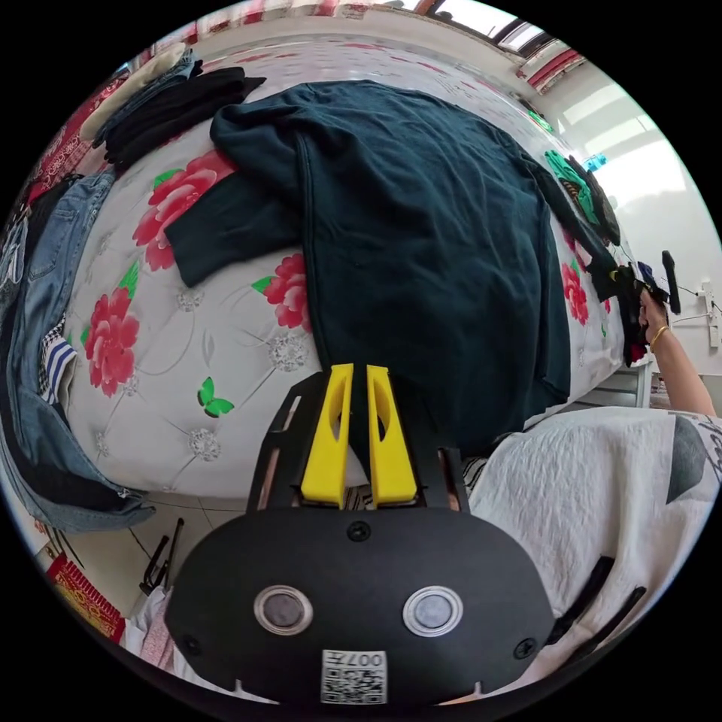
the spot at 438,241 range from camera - 195 mm
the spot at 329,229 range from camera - 174 mm
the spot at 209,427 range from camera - 156 mm
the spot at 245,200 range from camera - 158 mm
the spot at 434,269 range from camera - 193 mm
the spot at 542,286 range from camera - 233 mm
